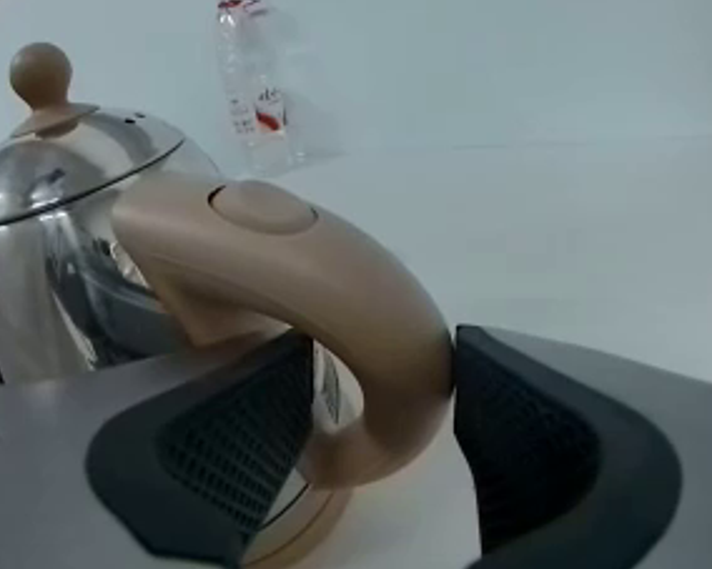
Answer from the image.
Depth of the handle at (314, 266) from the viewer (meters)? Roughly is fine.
0.09m
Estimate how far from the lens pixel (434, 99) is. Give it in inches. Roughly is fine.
19in
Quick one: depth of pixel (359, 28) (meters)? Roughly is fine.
0.45m
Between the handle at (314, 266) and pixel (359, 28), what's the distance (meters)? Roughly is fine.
0.51m
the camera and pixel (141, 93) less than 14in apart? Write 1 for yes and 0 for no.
0
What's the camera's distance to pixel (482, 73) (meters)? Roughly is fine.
0.44m
